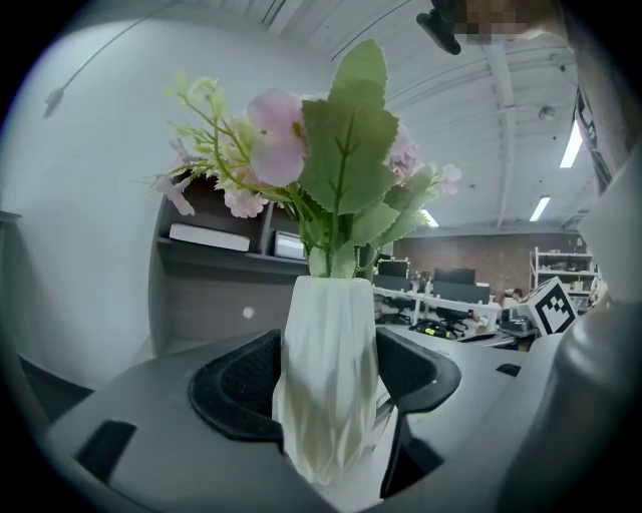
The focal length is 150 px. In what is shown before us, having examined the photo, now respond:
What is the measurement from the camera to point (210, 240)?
0.345m

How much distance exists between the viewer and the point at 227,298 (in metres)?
0.497

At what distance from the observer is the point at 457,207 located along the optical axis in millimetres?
2472

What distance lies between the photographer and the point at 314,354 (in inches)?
2.62

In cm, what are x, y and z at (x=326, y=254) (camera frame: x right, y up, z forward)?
(0.2, 0.1, 8.4)

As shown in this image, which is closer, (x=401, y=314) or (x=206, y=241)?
(x=206, y=241)

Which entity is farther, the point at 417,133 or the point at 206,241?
the point at 417,133

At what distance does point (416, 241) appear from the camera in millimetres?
3873

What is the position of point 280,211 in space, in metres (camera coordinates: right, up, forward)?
(-0.183, 0.191, 0.619)

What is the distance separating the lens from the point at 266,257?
18.09 inches

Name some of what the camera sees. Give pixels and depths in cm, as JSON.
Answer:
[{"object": "white faceted vase", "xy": [328, 381], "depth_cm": 6.2}]

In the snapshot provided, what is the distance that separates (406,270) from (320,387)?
282.3 centimetres

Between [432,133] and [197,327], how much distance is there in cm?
262.2

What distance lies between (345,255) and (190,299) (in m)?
0.599

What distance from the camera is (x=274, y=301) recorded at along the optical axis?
23.95 inches

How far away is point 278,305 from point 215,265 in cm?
30.0

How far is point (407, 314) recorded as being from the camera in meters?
3.080

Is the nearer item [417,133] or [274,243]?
[274,243]
